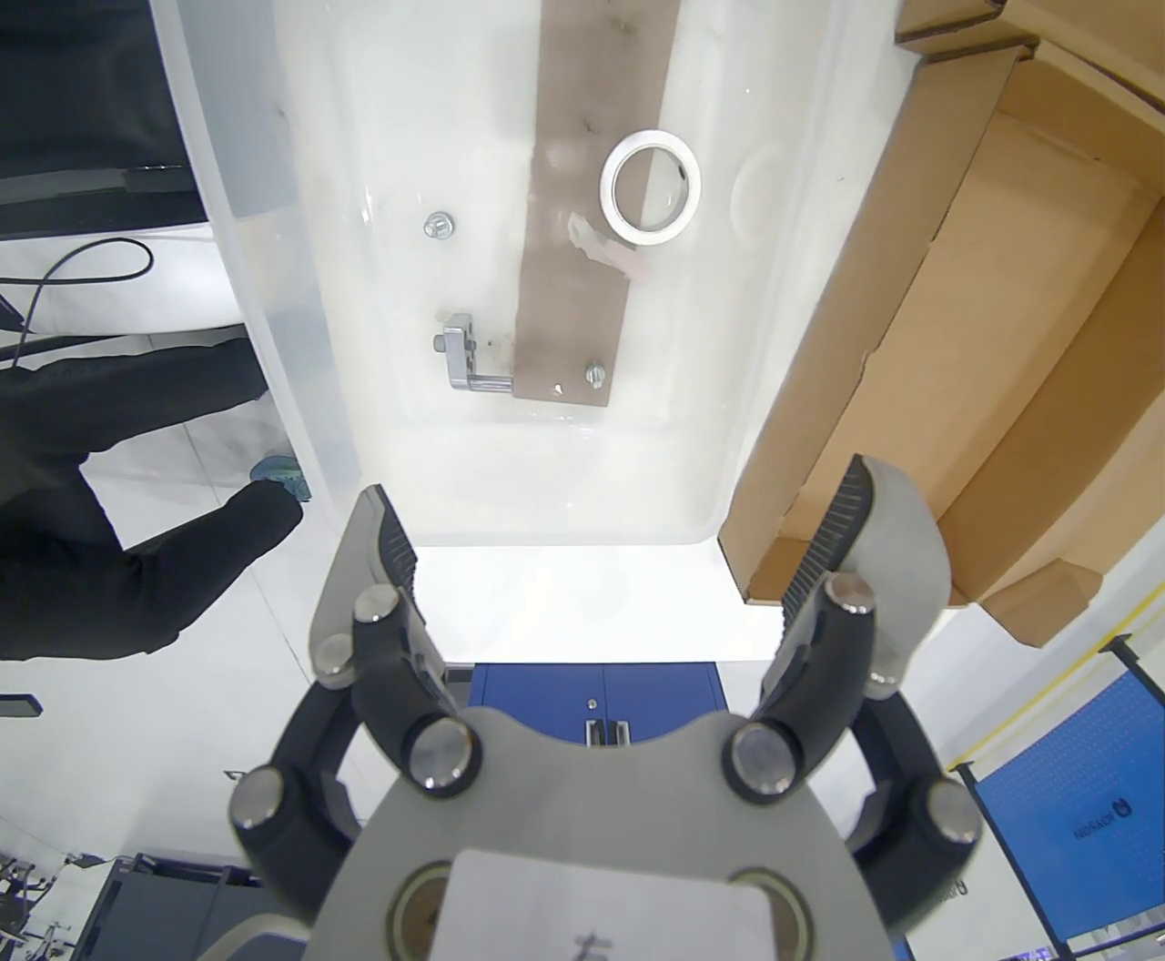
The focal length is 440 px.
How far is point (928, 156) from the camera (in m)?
0.19
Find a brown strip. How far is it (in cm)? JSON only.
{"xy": [589, 180], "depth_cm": 21.3}
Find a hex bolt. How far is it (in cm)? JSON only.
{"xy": [440, 223], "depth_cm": 20.9}
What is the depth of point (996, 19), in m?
0.14
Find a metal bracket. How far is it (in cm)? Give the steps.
Position in the image: (464, 362)
Endpoints: (444, 326), (489, 392)
Apparent span = sqrt((489 - 444)**2 + (392 - 326)**2) = 80 px
Real span ~ 4.5 cm
Depth = focal length * real span / apparent span = 440 * 4.5 / 80 = 24.8 cm
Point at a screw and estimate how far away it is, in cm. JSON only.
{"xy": [594, 372], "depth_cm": 26.8}
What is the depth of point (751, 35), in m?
0.18
